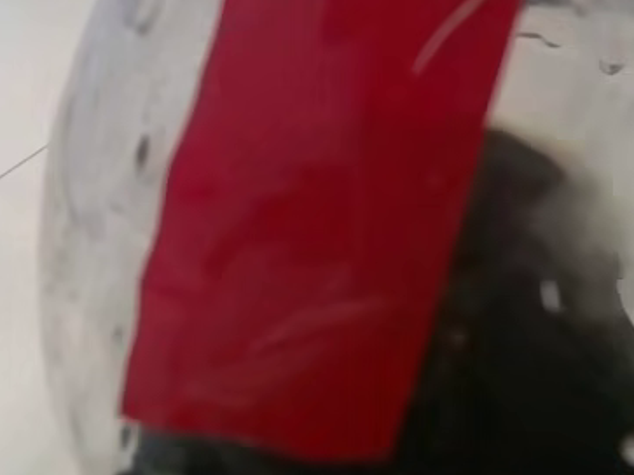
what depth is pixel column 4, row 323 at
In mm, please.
About 255 mm from the camera.
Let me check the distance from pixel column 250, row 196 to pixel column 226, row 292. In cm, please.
Just about 2 cm.
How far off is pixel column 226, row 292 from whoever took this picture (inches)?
The depth is 4 in.
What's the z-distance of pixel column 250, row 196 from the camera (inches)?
Maybe 4 in.
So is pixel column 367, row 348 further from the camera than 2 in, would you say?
Yes
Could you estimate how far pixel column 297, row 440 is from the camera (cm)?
Depth: 8 cm.
